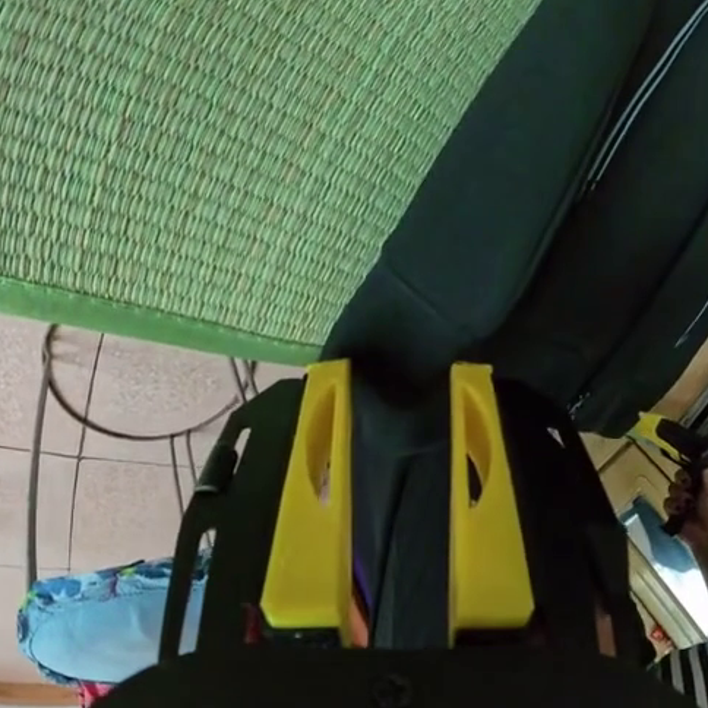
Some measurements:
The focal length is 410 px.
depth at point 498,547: 6.7 centimetres
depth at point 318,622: 6.0 centimetres
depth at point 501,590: 6.0 centimetres
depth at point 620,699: 3.6 centimetres
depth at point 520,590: 6.0 centimetres
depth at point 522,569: 6.3 centimetres
